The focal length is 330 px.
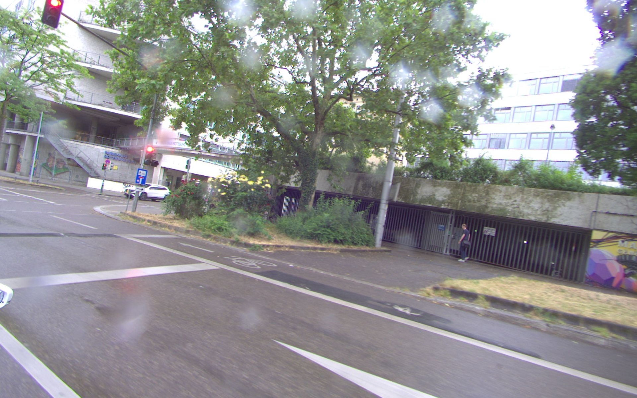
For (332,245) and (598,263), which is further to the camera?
(598,263)

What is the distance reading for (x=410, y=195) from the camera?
64.8ft

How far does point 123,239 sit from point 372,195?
50.4 ft

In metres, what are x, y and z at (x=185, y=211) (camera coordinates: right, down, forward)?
(-5.69, 0.13, 13.88)

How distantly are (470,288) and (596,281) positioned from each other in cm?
1046

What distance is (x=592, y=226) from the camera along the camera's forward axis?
1425cm

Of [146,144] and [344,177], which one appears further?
[146,144]

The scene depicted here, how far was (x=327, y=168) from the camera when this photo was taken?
25.1 meters

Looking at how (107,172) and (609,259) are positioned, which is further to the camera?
(107,172)

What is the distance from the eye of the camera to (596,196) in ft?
47.3

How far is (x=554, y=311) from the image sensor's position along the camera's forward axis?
20.0 feet

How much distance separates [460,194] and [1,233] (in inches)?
722

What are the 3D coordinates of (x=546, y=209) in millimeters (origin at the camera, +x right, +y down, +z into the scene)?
(10674, 84, 15431)

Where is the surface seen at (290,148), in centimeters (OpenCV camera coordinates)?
(-172, -332, 1900)

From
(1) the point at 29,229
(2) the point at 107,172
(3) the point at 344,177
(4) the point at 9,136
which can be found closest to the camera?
(1) the point at 29,229

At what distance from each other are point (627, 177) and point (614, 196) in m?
6.45

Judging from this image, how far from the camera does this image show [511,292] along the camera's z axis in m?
7.61

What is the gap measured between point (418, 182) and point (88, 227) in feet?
53.6

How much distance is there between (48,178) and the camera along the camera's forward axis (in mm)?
37944

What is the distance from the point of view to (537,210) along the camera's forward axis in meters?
15.6

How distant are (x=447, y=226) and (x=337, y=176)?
23.1ft

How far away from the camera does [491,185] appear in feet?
56.3

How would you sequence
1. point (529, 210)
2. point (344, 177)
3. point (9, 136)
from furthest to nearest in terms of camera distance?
point (9, 136)
point (344, 177)
point (529, 210)
